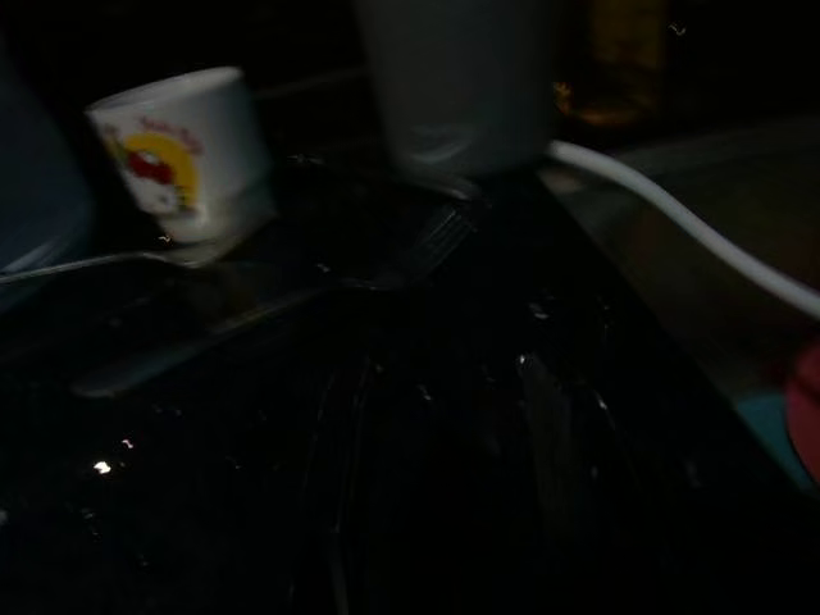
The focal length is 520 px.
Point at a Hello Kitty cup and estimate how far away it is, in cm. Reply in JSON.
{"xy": [181, 135], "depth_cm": 27.0}
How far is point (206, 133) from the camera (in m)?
0.274
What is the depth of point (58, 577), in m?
0.143
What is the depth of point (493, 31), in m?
0.266
